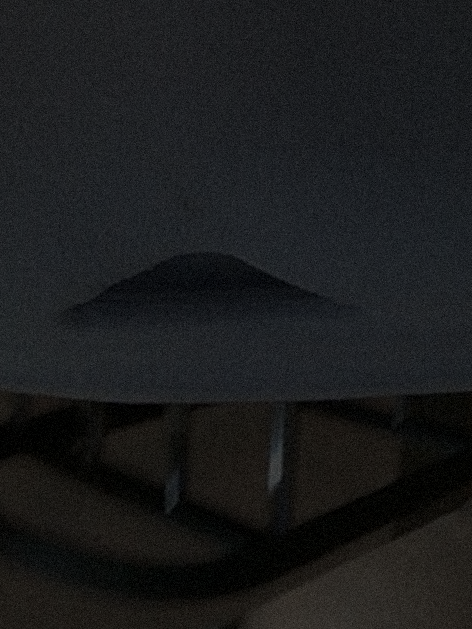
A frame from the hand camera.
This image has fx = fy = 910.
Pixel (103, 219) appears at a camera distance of 3 in.
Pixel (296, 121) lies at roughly 3 in from the camera.
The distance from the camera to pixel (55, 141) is 3 in.
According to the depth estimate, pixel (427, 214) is 3 in from the camera.
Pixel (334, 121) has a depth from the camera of 3 in.
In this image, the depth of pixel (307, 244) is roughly 3 in.
